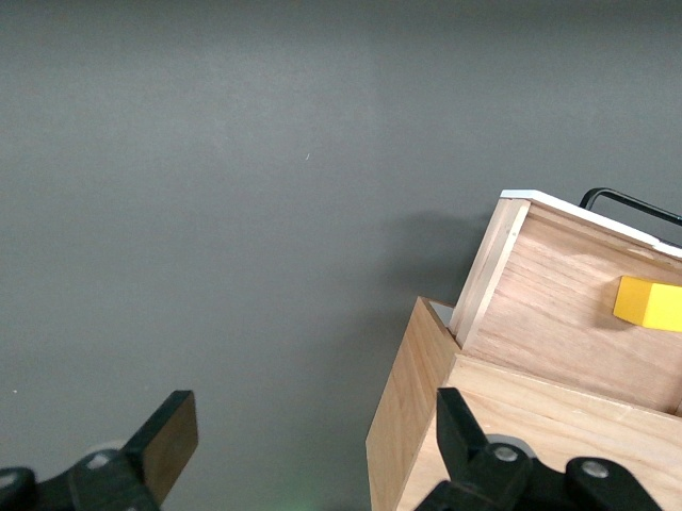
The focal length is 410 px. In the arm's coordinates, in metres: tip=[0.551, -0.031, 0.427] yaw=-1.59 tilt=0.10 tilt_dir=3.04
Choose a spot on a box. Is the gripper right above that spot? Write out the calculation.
Box: at (411, 416)
Spot straight below the gripper: (339, 246)
Offset right in the picture ≈ 0.083 m
Offset up in the picture ≈ -0.177 m
Picture right, in the arm's axes = (cos(yaw), sin(yaw)) = (cos(-1.59), sin(-1.59)) = (-0.019, -1.000)
Picture up, in the arm's axes = (-sin(yaw), cos(yaw)) = (1.000, -0.019)
Move = offset right × picture right + offset up × picture up = 0.083 × (-0.019, -1.000) + (-0.177) × (1.000, -0.019) = (-0.179, -0.080) m
New position = tip + move = (0.551, -0.031) + (-0.179, -0.080) = (0.372, -0.111) m
Distance to move = √((-0.179)² + (-0.080)²) = 0.196 m
Lined up (within 0.02 m)? 0.196 ≥ 0.02, so no
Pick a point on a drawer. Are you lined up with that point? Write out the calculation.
Drawer: at (555, 297)
Spot straight below the gripper: (339, 246)
Offset right in the picture ≈ 0.257 m
Offset up in the picture ≈ -0.048 m
Picture right, in the arm's axes = (cos(yaw), sin(yaw)) = (cos(-1.59), sin(-1.59)) = (-0.019, -1.000)
Picture up, in the arm's axes = (-sin(yaw), cos(yaw)) = (1.000, -0.019)
Move = offset right × picture right + offset up × picture up = 0.257 × (-0.019, -1.000) + (-0.048) × (1.000, -0.019) = (-0.053, -0.256) m
New position = tip + move = (0.551, -0.031) + (-0.053, -0.256) = (0.498, -0.287) m
Distance to move = √((-0.053)² + (-0.256)²) = 0.261 m
Lined up (within 0.02 m)? 0.261 ≥ 0.02, so no
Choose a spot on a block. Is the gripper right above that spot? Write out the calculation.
Block: at (648, 305)
Spot straight below the gripper: (339, 246)
Offset right in the picture ≈ 0.337 m
Offset up in the picture ≈ -0.046 m
Picture right, in the arm's axes = (cos(yaw), sin(yaw)) = (cos(-1.59), sin(-1.59)) = (-0.019, -1.000)
Picture up, in the arm's axes = (-sin(yaw), cos(yaw)) = (1.000, -0.019)
Move = offset right × picture right + offset up × picture up = 0.337 × (-0.019, -1.000) + (-0.046) × (1.000, -0.019) = (-0.052, -0.336) m
New position = tip + move = (0.551, -0.031) + (-0.052, -0.336) = (0.499, -0.367) m
Distance to move = √((-0.052)² + (-0.336)²) = 0.340 m
Lined up (within 0.02 m)? 0.340 ≥ 0.02, so no
